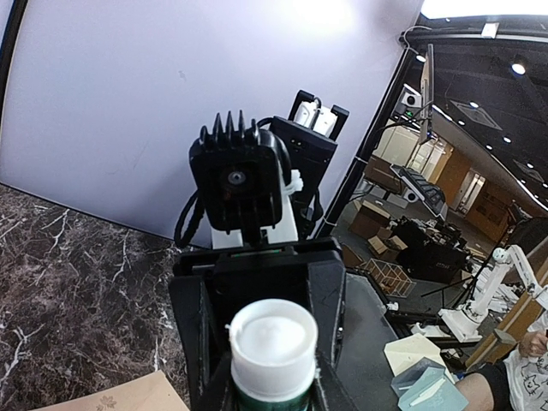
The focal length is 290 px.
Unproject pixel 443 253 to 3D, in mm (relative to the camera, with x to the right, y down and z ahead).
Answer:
(2213, 585, 3191)

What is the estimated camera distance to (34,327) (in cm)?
33.4

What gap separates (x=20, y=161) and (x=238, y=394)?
0.90 meters

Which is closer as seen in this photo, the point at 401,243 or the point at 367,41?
the point at 367,41

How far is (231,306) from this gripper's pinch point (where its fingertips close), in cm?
7.9

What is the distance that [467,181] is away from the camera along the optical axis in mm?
4169

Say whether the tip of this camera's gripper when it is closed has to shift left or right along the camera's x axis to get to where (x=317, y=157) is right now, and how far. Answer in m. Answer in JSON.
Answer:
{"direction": "right", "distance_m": 0.036}

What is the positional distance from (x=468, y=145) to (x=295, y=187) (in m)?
5.37

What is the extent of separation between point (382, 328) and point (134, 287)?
636mm

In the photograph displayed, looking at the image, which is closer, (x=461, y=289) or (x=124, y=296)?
(x=124, y=296)

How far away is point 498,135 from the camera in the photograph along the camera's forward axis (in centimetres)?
419.2

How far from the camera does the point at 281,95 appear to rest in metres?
0.68

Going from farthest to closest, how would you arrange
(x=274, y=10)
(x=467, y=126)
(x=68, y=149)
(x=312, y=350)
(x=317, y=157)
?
(x=467, y=126)
(x=68, y=149)
(x=274, y=10)
(x=317, y=157)
(x=312, y=350)

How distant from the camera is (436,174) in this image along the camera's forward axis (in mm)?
4228

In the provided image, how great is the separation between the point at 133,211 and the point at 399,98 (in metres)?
0.79

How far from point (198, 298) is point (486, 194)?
5.80 metres

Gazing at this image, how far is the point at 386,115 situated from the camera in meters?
0.73

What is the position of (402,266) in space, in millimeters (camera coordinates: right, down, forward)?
(1625, 716, 3236)

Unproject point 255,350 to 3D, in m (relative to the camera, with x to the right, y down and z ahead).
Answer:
(-0.003, 0.032, 0.061)

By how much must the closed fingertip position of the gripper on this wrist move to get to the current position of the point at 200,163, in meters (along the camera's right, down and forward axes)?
(-0.030, -0.072, 0.029)

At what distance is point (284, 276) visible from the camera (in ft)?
0.52

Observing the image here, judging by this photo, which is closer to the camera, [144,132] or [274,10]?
[274,10]

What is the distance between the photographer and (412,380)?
532 millimetres

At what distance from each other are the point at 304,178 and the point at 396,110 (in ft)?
2.09

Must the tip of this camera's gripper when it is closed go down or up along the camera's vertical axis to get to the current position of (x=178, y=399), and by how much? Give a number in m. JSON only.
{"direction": "down", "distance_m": 0.227}

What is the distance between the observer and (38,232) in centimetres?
51.0

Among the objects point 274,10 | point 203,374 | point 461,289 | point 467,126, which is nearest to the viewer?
point 203,374
